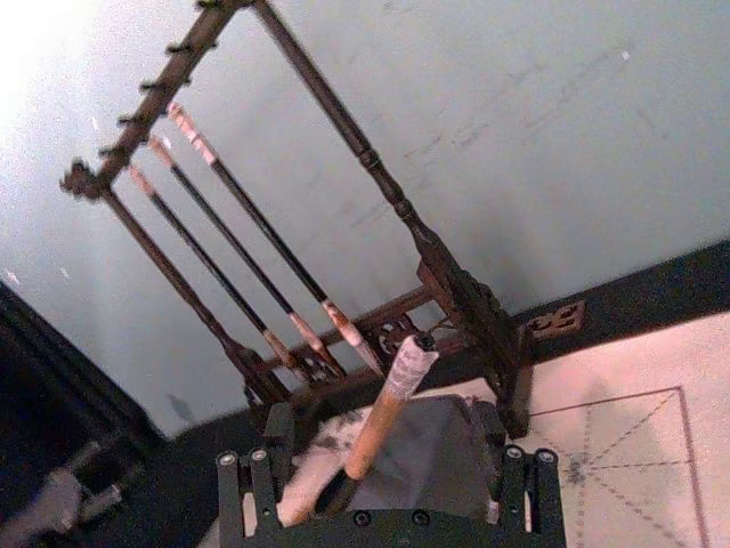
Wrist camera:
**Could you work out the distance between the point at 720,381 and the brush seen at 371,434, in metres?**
Close to 0.186 m.

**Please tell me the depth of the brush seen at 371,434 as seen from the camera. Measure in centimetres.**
Estimated at 22.7 cm.

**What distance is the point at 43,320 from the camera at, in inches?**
Approximately 35.9 in.

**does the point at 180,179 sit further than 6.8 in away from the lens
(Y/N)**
Y

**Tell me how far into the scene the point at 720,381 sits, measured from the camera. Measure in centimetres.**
23.5 cm or so.

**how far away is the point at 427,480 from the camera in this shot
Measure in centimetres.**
23.2 cm, roughly.

